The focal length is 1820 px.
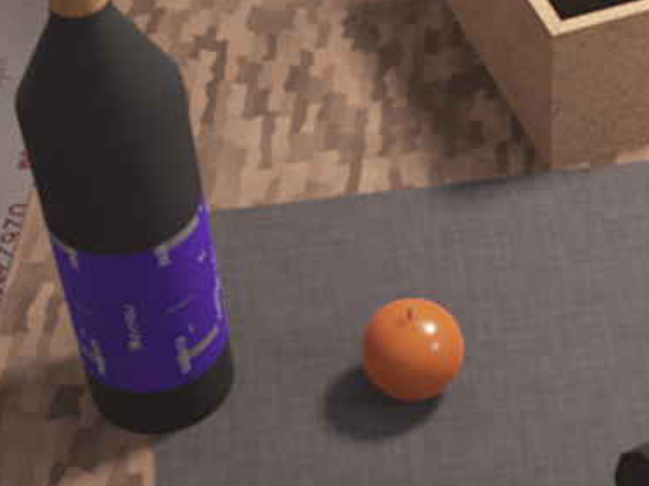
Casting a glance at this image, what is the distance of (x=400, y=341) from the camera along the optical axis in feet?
3.494

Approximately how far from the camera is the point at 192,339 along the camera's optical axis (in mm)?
1055

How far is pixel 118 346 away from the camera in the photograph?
3.425 feet

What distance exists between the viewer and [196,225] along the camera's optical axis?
1.010m

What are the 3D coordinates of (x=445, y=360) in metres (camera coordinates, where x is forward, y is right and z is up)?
(1.069, 0.071, -0.069)

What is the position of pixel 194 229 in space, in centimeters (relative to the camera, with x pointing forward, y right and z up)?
(100.9, -7.1, 0.8)

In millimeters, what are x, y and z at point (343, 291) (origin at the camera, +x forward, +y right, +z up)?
(1168, 12, -31)

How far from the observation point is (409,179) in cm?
123.6

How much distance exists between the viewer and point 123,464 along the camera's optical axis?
108.7 centimetres

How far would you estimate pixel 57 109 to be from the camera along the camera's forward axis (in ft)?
3.052

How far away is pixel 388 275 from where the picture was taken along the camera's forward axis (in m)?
1.175

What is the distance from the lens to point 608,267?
1.165m
